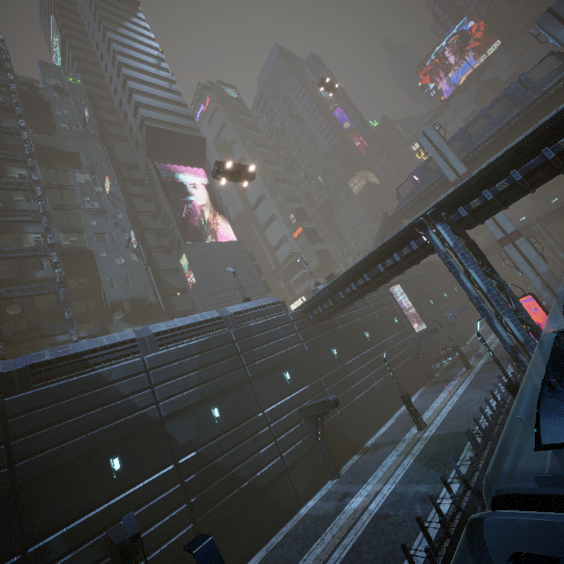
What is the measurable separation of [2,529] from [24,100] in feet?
155

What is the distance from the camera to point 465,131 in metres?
37.7

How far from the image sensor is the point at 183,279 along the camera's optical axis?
36938 mm

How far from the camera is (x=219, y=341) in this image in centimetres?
1970

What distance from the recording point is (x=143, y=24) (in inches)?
2072

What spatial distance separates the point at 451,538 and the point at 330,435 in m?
12.6

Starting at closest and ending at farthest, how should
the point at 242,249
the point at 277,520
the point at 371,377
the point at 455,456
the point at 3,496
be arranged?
the point at 3,496
the point at 455,456
the point at 277,520
the point at 371,377
the point at 242,249

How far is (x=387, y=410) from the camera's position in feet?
83.8

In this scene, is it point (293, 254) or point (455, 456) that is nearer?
point (455, 456)

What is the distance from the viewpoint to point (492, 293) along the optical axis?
595 inches

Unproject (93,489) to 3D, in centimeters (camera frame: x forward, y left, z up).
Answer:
(1284, 857, -945)

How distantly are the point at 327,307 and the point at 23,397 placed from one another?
63.0 feet

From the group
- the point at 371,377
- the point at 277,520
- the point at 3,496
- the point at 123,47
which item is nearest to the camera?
the point at 3,496

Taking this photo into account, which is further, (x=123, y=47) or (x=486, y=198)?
(x=123, y=47)

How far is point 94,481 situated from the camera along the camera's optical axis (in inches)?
511

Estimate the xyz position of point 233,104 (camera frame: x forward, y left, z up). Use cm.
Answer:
(7525, 1305, 4738)

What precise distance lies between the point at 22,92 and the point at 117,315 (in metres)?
33.1

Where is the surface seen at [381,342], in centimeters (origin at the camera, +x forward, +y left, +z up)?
(3009, -1058, -644)

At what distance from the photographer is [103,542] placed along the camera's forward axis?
39.5 feet

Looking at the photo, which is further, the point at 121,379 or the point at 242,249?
the point at 242,249

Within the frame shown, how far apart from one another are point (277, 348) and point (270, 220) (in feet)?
156

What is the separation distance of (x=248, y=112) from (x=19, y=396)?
83.2 m

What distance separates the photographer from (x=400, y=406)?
87.7ft
